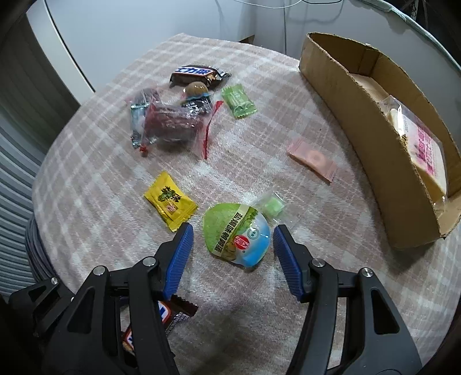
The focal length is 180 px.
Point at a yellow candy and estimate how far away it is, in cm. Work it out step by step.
Location: (170, 200)
Endpoints: (157, 212), (181, 190)
Size in pixels = sqrt((181 - 157)^2 + (212 - 190)^2) = 33 px
True size: about 2.5 cm
Depth = focal length * true size / size in pixels = 180 * 2.5 / 33 = 13.6 cm
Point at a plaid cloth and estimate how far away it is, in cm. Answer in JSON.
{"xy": [86, 161], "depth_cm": 16.4}
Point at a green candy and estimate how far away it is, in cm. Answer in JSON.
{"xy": [238, 101], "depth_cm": 17.4}
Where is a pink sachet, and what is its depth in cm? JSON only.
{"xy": [313, 158], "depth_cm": 14.1}
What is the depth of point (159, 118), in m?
0.14
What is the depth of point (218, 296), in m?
0.11
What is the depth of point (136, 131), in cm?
15.5
